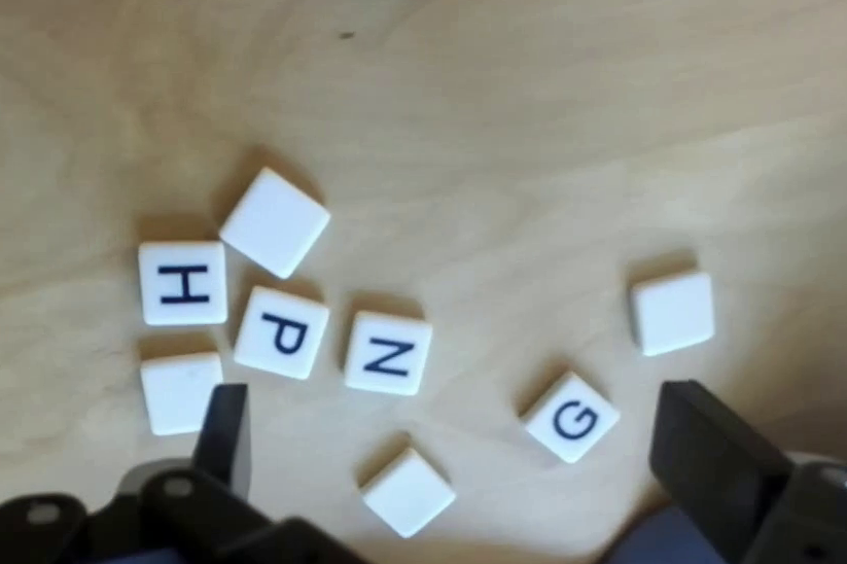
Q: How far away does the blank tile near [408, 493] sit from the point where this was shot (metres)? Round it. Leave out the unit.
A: 0.19
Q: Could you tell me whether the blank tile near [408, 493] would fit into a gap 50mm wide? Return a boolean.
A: True
